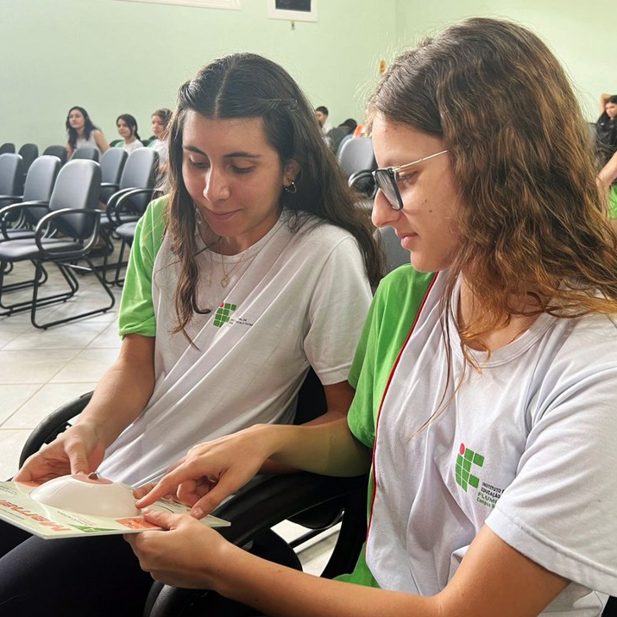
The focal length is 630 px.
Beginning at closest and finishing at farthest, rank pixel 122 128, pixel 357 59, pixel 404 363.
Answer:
pixel 404 363 < pixel 122 128 < pixel 357 59

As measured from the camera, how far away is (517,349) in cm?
72

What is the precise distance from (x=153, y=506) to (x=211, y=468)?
105mm

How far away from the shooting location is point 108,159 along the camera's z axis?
6.12 m

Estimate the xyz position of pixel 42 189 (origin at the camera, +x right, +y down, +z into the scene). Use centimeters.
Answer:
(-207, -93, 491)

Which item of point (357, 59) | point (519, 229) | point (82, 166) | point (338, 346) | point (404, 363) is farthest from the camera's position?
point (357, 59)

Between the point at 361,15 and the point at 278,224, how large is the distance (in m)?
11.0

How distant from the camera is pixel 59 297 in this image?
15.3 ft

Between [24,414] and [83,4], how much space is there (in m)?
7.58

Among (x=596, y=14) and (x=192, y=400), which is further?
(x=596, y=14)

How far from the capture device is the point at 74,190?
4.41 m

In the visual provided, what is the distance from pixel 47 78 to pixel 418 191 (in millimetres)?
9197

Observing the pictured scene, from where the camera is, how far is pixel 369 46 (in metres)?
11.3

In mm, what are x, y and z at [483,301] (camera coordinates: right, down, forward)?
(211, -8, 753)

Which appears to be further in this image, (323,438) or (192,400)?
(192,400)

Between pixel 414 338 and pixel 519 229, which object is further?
pixel 414 338

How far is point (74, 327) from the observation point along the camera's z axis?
4107mm

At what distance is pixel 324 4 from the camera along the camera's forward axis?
10599 millimetres

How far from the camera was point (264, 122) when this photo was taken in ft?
3.82

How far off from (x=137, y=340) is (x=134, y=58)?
887cm

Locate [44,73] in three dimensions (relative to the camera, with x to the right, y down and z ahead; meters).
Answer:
(-3.58, -3.18, 8.58)

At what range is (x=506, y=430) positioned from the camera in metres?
0.70

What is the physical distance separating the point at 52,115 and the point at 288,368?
28.7 ft
